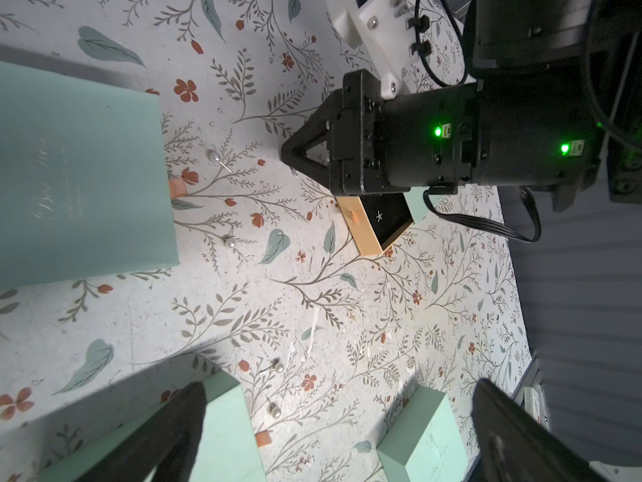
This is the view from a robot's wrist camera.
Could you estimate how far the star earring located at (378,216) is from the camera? 0.271m
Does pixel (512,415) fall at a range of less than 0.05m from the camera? Nope
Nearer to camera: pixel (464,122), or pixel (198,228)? Pixel (464,122)
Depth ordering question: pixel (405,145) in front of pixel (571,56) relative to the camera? Nope
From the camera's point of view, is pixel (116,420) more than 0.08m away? Yep
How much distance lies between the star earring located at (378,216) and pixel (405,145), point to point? 0.121m
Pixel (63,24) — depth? 0.166m
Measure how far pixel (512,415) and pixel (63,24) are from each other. 0.276m
